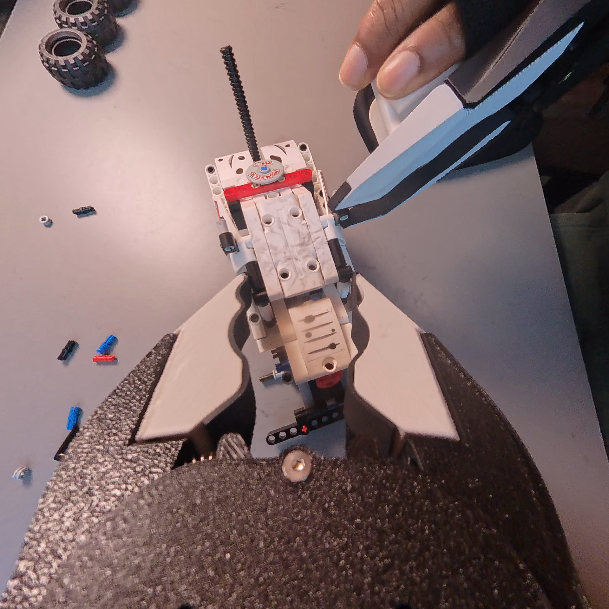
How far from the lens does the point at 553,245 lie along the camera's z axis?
0.241m

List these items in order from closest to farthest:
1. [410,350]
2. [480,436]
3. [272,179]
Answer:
1. [480,436]
2. [410,350]
3. [272,179]

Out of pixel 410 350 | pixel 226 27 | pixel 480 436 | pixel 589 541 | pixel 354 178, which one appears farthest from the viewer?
pixel 226 27

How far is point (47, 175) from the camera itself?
241 millimetres

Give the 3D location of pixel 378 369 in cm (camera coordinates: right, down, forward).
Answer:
(2.3, 2.0, 7.9)

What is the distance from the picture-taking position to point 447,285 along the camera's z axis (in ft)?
0.749

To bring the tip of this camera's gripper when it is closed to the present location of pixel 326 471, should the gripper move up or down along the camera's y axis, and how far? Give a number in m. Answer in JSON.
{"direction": "down", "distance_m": 0.048}

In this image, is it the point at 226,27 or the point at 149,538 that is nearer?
the point at 149,538

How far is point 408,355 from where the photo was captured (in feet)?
0.277

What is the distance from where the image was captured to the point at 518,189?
0.839 ft

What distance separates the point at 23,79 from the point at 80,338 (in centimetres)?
29.5

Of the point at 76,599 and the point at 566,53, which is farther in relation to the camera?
the point at 566,53

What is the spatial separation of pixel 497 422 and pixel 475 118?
0.117 m

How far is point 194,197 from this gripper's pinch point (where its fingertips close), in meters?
0.162

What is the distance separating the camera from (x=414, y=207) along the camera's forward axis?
247 millimetres

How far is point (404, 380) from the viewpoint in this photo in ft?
0.249

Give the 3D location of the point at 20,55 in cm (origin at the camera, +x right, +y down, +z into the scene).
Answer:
(-30.8, -27.0, 27.7)

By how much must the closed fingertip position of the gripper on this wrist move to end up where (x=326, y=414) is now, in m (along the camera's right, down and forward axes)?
(0.015, 0.089, 0.021)

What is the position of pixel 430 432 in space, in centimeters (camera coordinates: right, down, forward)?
(3.1, 3.1, 6.3)

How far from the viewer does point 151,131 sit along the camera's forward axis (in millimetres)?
259

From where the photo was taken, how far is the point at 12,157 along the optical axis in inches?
9.63

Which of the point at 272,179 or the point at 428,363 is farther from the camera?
the point at 272,179

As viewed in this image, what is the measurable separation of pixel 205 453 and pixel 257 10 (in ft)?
1.511

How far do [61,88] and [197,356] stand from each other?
14.79 inches

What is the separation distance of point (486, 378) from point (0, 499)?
36.8cm

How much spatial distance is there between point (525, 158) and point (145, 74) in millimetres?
414

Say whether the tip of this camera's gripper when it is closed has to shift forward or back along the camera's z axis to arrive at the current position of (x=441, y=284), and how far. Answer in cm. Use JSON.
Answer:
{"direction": "forward", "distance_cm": 7.6}
